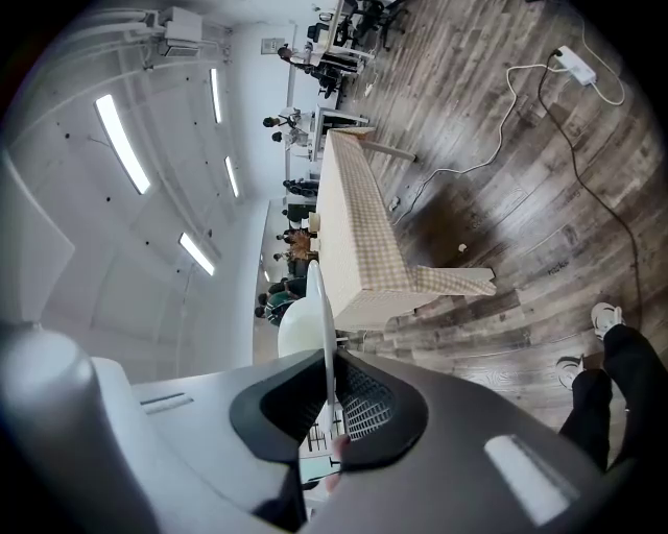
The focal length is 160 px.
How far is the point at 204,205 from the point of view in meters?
3.047

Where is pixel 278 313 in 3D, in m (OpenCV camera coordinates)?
(-0.821, 0.630, 2.187)

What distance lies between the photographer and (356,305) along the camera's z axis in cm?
51.2

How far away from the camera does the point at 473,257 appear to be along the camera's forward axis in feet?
2.239

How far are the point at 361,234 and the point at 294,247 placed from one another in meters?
0.816

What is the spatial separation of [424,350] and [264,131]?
5658mm

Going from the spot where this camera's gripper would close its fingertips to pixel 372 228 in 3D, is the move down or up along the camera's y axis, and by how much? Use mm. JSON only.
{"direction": "up", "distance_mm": 181}

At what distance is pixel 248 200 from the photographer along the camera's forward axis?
5130 millimetres

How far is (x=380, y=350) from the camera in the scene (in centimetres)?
164.0

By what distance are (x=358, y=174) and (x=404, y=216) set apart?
84.7 centimetres

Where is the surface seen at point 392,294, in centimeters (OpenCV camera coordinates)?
(15.8, 6.6, 40.9)

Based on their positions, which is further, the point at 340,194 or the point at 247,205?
the point at 247,205

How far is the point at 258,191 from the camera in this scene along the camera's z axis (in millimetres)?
5018

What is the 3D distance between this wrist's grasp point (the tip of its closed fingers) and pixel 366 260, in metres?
0.334

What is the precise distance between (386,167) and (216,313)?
14.780 ft

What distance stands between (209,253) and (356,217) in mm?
4507

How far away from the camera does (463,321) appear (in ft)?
2.368

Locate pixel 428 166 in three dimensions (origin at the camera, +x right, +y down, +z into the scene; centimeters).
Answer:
(69.6, -77.1, 94.2)

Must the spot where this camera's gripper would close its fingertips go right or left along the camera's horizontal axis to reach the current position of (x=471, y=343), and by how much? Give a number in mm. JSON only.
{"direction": "right", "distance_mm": 753}

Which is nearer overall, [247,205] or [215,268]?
[215,268]

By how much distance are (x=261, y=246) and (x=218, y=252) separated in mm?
1251

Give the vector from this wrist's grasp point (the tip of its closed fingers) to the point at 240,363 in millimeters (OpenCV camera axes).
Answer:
(-2115, 2057, 2848)

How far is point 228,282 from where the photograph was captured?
3747 mm

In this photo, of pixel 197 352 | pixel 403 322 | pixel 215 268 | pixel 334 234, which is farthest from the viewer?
pixel 215 268

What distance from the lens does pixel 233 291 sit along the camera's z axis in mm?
3674

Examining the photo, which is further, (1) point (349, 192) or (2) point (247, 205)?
(2) point (247, 205)

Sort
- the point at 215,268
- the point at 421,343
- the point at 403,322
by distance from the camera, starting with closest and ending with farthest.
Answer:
1. the point at 421,343
2. the point at 403,322
3. the point at 215,268
